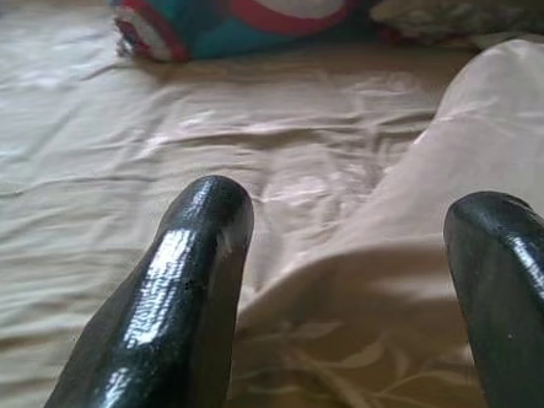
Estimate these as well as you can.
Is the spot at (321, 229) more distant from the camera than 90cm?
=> No.
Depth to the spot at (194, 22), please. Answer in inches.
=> 32.9in.
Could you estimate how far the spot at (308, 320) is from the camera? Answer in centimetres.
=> 34.9cm.
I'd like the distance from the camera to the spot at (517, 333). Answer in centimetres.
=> 7.1cm.
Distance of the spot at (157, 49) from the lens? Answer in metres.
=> 0.869m.
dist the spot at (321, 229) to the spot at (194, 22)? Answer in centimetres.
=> 49.0cm.
